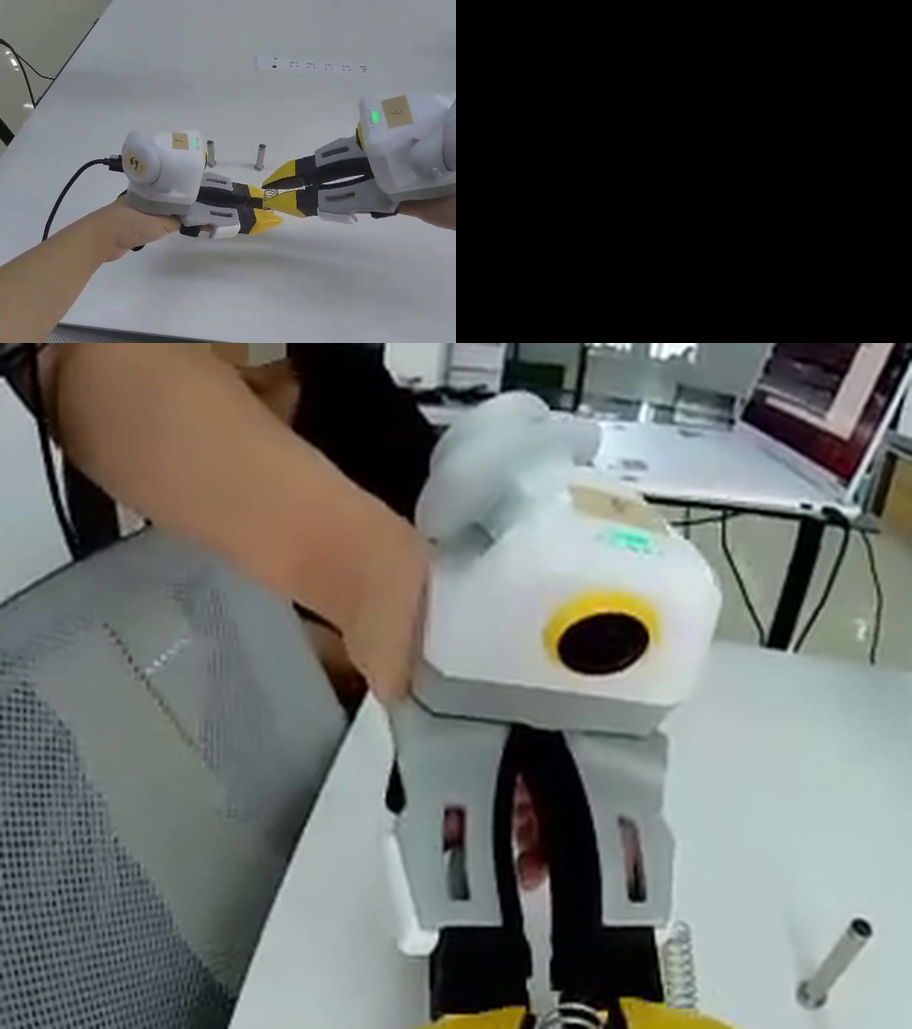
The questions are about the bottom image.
Pixel (887,760) vs pixel (682,696): is the first one farther from the camera?
A. No
B. Yes

B. Yes

How far is pixel (515,1009) from me, looking through this camera?
A. 10.8cm
B. 19.9cm

A. 10.8cm

How much depth separates pixel (498,417) from pixel (238,725)?
A. 9.0cm
B. 18.9cm

B. 18.9cm

